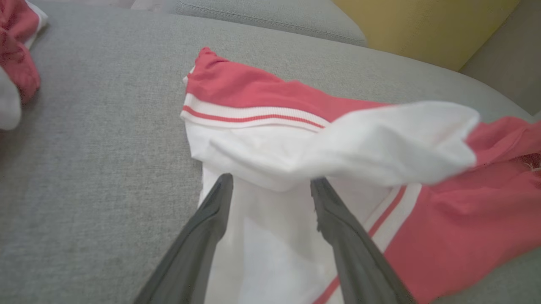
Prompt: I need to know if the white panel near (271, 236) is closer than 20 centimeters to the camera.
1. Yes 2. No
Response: 1. Yes

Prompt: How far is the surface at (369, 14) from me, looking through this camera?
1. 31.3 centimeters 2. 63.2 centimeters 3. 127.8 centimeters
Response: 2. 63.2 centimeters

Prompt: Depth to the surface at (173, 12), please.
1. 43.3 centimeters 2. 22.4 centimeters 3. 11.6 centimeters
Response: 1. 43.3 centimeters

